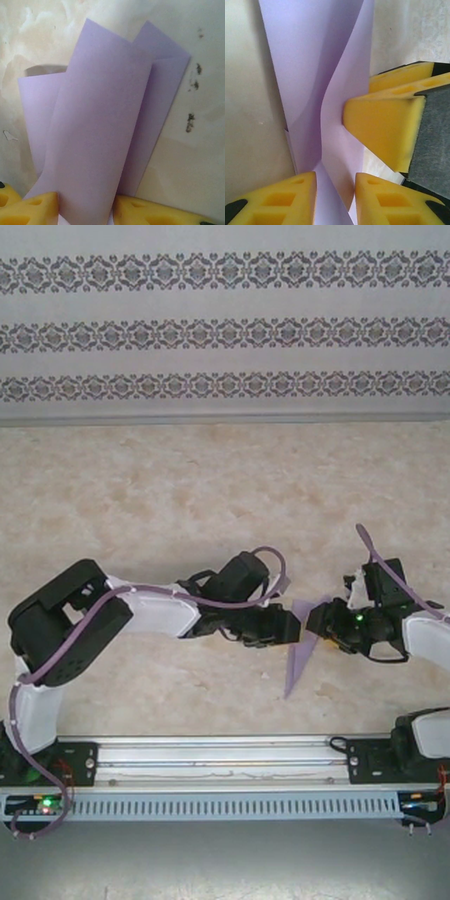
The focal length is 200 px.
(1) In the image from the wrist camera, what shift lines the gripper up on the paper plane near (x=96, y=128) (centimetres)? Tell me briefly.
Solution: 0.1 centimeters right and 3.8 centimeters up should do it.
